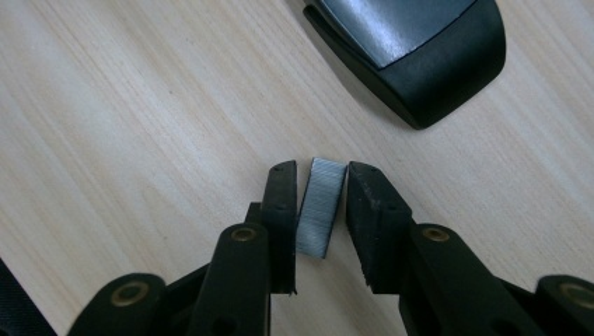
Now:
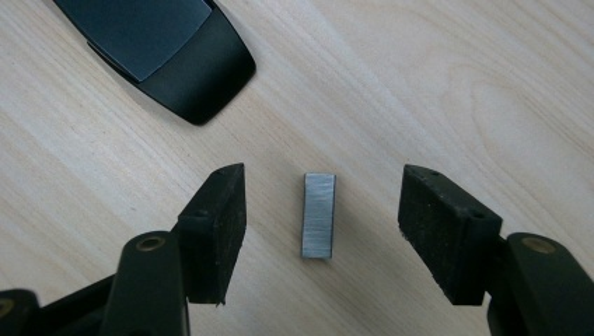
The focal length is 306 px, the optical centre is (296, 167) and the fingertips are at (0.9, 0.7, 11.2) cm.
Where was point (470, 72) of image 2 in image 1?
out of view
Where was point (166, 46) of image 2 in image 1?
[418, 29]
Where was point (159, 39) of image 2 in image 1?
[411, 19]
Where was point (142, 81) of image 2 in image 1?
[384, 68]
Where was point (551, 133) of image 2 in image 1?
out of view
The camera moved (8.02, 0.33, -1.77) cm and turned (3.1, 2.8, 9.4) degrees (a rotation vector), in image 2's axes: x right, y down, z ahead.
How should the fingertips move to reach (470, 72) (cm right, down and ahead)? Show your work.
In image 1: out of view, so can't triangulate
Estimated depth ≈ 13.5 cm
Right of the camera = (x − centre x) × depth / focal length = (470 − 296) × 13.5 / 306 = 7.7 cm
Down from the camera = (y − centre y) × depth / focal length = (72 − 167) × 13.5 / 306 = -4.2 cm
From the fingertips = (right, down, depth) − fingertips = (7.7, -4.2, 13.5) − (0.9, 0.7, 11.2) = (6.8, -4.9, 2.3) cm
Is that point where the fingertips would close? no
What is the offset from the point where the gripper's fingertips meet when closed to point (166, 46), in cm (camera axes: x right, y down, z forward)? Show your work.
In image 1: (418, 29)
Lens distortion: small
Corrected for the turn = (418, 29) rotated by (-3.1, -2.8, -9.4) degrees = (377, 34)
Disparity in x = 377 − 166 = 211 px
Pixels from centre = 377 − 296 = 81 px
Depth = (focal length × move right − pixels from centre × move ahead) / disparity = (306 × 8.02 − 81 × (-1.77)) / 211 = (2454.12 − (-143.37)) / 211 = 2597.49 / 211 = 12.3 cm
Right of the camera = (x − centre x) × depth / focal length = (166 − 296) × 12.3 / 306 = -5.2 cm
Down from the camera = (y − centre y) × depth / focal length = (46 − 167) × 12.3 / 306 = -4.9 cm
From the fingertips = (right, down, depth) − fingertips = (-5.2, -4.9, 12.3) − (0.9, 0.7, 11.2) = (-6.1, -5.6, 1.1) cm
Is that point where the fingertips would close? no
